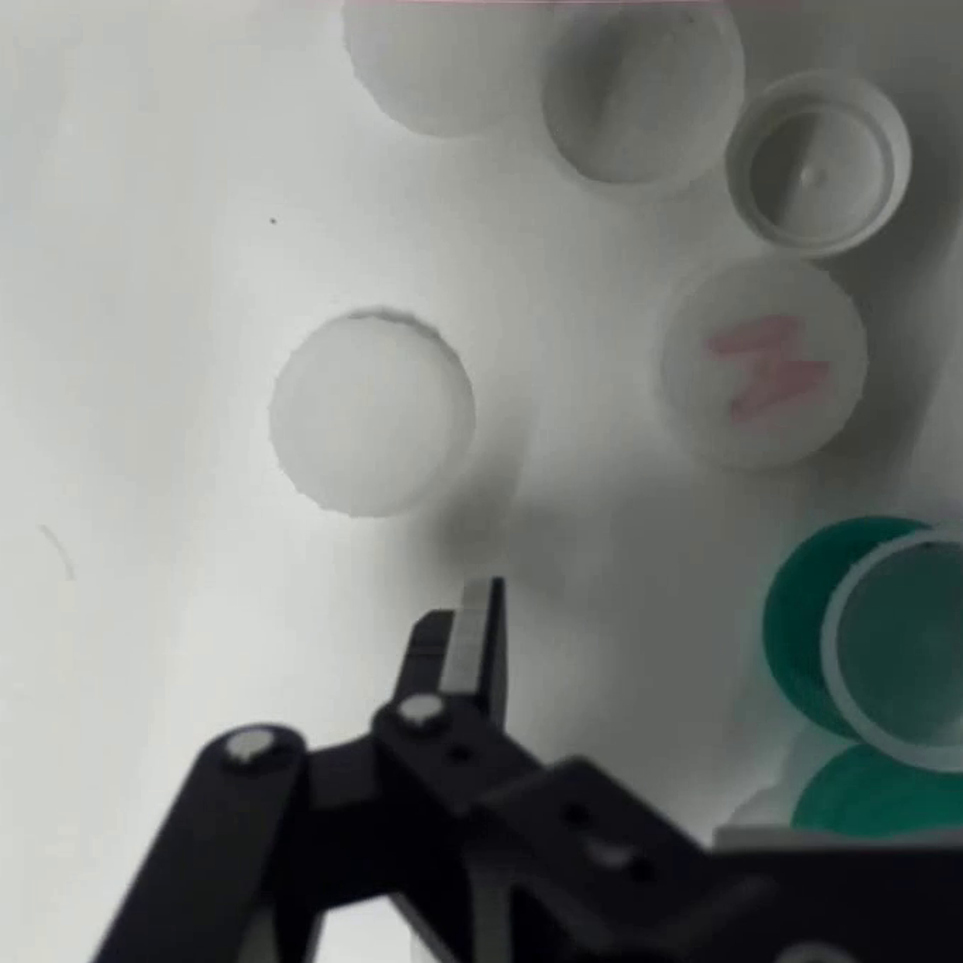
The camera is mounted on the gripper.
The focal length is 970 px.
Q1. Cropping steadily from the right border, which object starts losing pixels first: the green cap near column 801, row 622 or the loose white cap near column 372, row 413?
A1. The green cap.

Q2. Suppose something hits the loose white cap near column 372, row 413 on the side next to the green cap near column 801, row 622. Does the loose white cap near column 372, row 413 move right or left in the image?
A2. Left.

